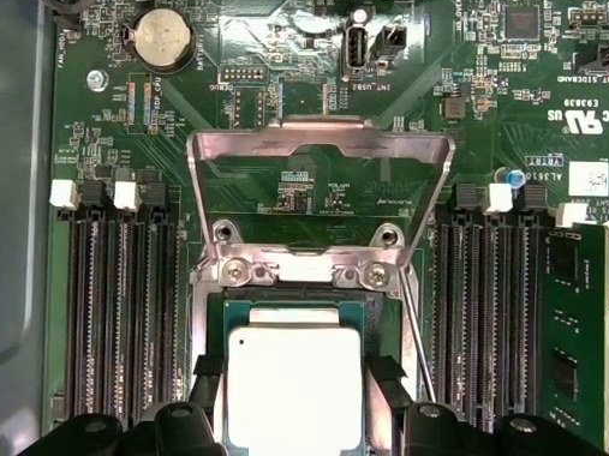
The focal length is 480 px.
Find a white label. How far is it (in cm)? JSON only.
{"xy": [589, 177], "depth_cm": 15.8}
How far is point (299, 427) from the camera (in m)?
0.144
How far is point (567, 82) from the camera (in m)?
0.159
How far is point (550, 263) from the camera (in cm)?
14.8
